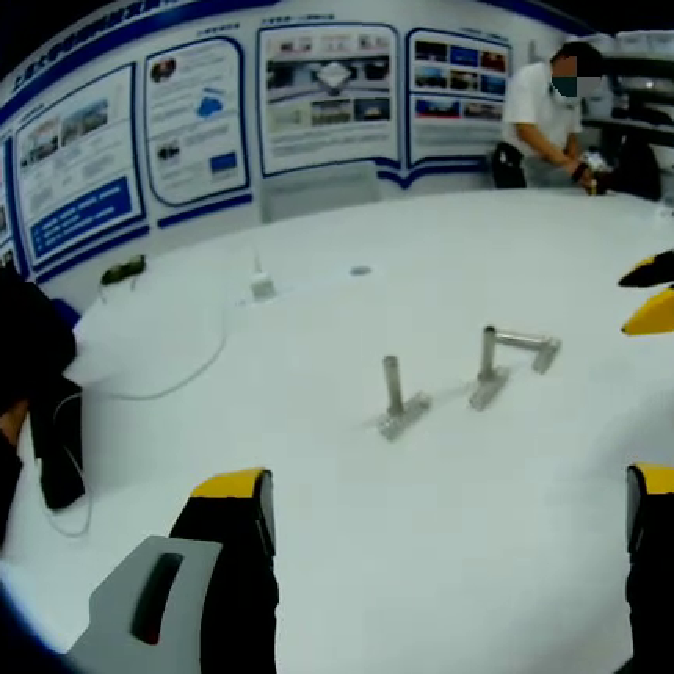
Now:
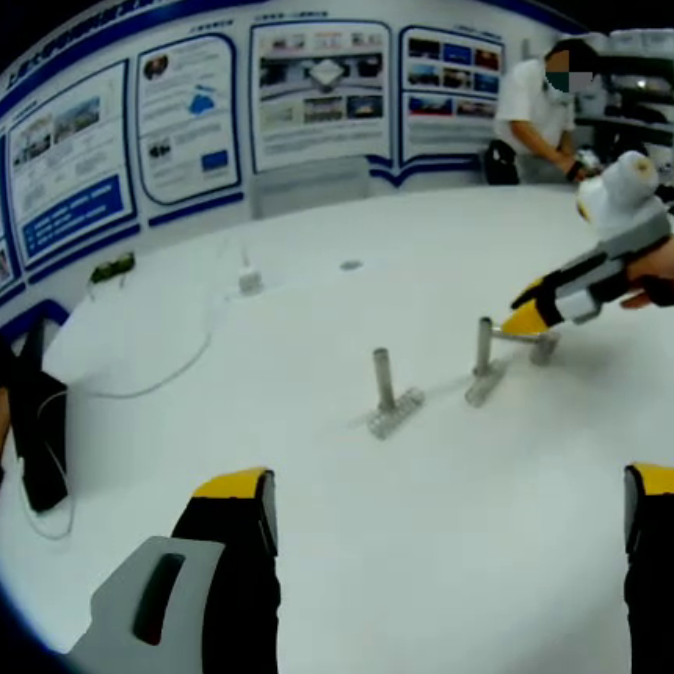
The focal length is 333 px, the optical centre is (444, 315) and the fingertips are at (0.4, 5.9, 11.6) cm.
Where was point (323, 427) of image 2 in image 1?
[335, 429]
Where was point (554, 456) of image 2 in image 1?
[555, 460]
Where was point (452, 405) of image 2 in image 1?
[457, 409]
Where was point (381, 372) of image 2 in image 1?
[391, 378]
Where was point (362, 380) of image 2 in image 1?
[372, 385]
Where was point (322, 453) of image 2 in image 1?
[333, 455]
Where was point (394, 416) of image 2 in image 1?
[402, 419]
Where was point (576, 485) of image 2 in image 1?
[575, 485]
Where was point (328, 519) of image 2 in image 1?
[338, 516]
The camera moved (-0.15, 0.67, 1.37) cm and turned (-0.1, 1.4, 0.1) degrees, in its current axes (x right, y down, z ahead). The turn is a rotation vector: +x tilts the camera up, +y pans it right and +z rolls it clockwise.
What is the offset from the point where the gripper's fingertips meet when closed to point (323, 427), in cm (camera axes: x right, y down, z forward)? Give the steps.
In image 1: (335, 429)
Lens distortion: too large to triangulate
Estimated depth: about 24.7 cm
Right of the camera: about -9.8 cm
Down from the camera: about 9.1 cm
From the fingertips = (right, down, depth) - fingertips = (-9.8, 9.1, 24.7) - (0.4, 5.9, 11.6) = (-10.2, 3.2, 13.1) cm
Would closing now pinch that exact spot? no
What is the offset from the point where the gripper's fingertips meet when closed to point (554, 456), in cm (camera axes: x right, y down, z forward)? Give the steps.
In image 1: (555, 460)
Lens distortion: too large to triangulate
Estimated depth: about 22.2 cm
Right of the camera: about 8.1 cm
Down from the camera: about 10.5 cm
From the fingertips = (right, down, depth) - fingertips = (8.1, 10.5, 22.2) - (0.4, 5.9, 11.6) = (7.7, 4.6, 10.6) cm
Would closing now pinch that exact spot? no
